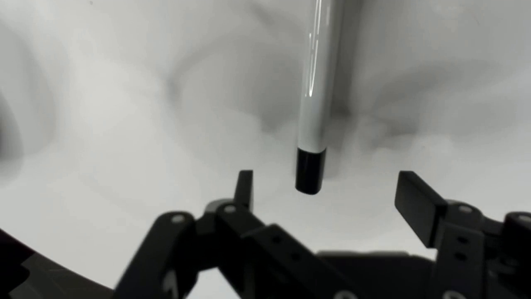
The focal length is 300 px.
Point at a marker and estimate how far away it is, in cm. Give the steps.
Position in the image: (323, 34)
Endpoints: (301, 94), (331, 97)
Span in the image = sqrt((331 - 301)^2 + (97 - 94)^2) = 30 px
Physical span: about 1.8 cm
Distance = focal length * physical span / span in the image = 300 * 1.8 / 30 = 18.0 cm
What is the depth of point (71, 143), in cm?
24.7
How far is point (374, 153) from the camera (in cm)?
20.1
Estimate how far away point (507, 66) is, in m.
0.159
